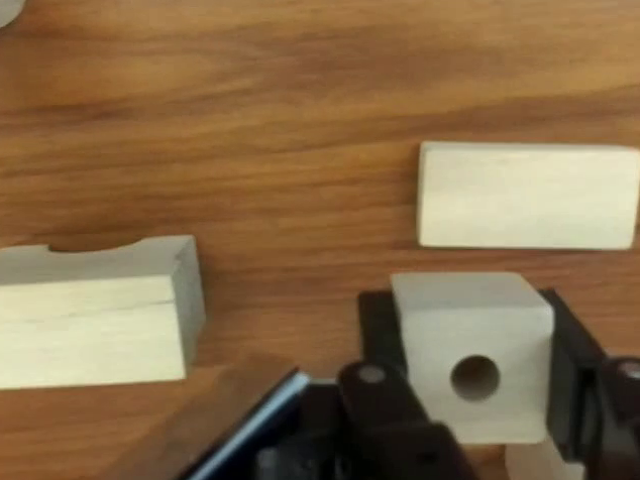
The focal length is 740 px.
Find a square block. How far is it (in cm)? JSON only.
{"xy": [475, 317], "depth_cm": 15.0}
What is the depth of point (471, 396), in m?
0.154
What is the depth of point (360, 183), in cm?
22.0
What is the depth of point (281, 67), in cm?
21.1
